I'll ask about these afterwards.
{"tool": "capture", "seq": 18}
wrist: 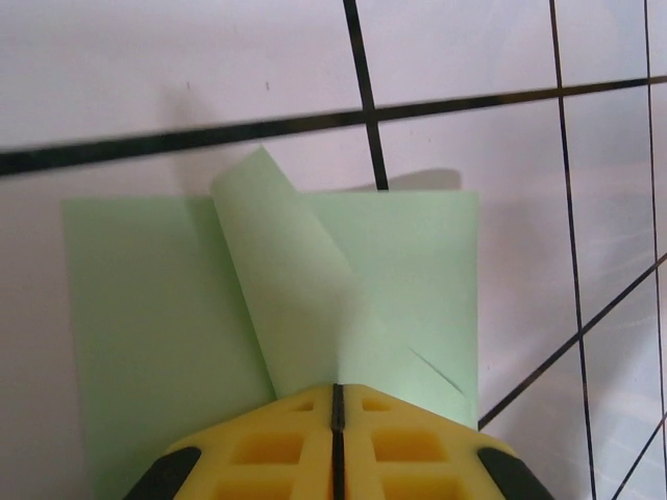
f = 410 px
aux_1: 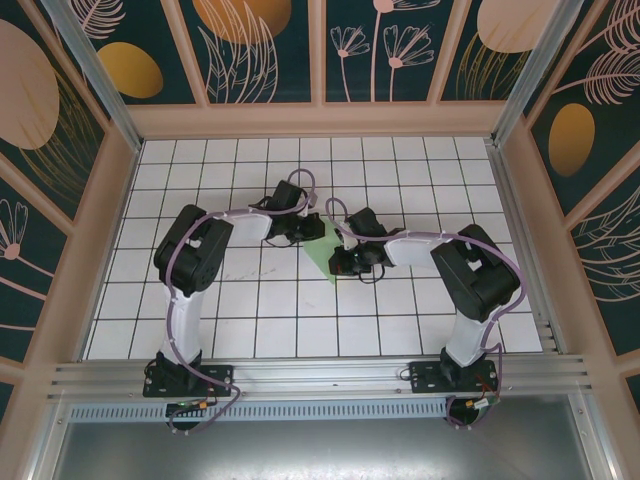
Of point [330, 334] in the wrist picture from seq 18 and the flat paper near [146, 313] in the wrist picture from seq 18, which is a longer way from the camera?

point [330, 334] in the wrist picture from seq 18

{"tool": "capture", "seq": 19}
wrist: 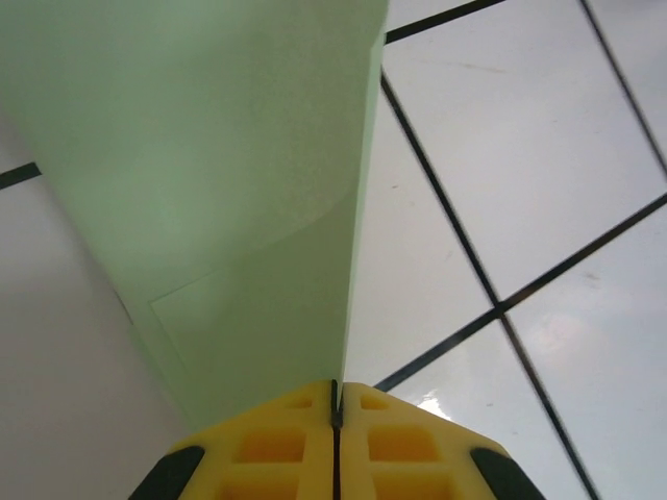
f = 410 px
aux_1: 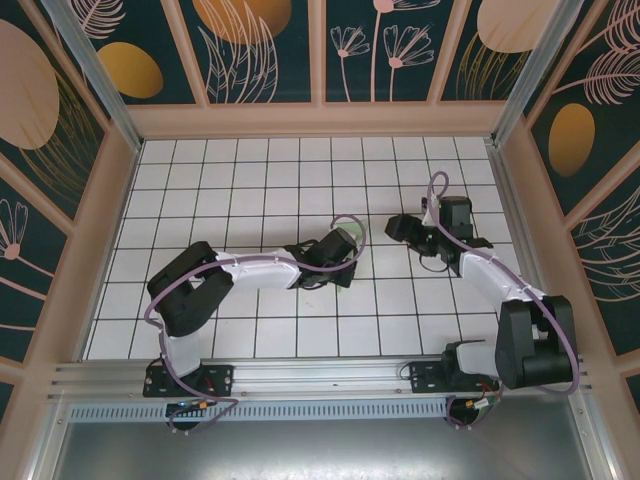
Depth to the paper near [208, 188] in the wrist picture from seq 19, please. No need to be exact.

5 inches

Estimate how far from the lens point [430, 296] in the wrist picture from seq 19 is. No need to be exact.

5 inches

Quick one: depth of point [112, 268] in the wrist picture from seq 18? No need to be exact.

3 inches

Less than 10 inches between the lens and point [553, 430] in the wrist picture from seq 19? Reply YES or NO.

YES

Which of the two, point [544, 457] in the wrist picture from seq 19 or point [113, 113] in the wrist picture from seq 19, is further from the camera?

point [544, 457] in the wrist picture from seq 19

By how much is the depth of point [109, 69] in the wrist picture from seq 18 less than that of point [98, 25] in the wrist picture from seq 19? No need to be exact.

2 inches

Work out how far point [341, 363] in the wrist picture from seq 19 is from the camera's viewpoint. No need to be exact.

5 inches

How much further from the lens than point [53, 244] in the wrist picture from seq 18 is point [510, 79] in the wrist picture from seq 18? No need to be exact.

3 inches

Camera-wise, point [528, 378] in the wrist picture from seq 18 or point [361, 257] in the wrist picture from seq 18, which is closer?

point [361, 257] in the wrist picture from seq 18

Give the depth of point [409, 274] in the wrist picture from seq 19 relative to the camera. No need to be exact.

5 inches

